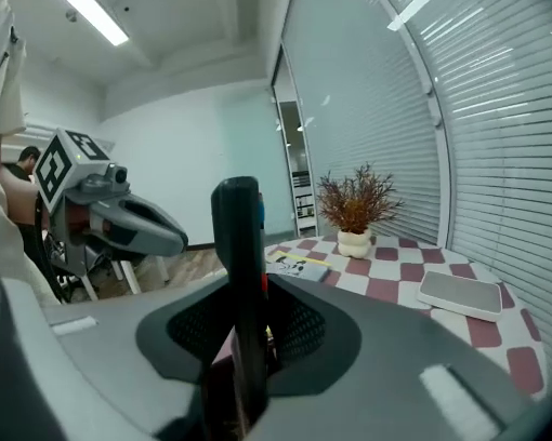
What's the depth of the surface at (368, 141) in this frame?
I'd estimate 2.1 feet.
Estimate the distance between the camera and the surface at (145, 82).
It's roughly 4.7 feet from the lens.
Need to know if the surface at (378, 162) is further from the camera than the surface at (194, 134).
no
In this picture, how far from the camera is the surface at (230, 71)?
It's about 5.8 feet away.
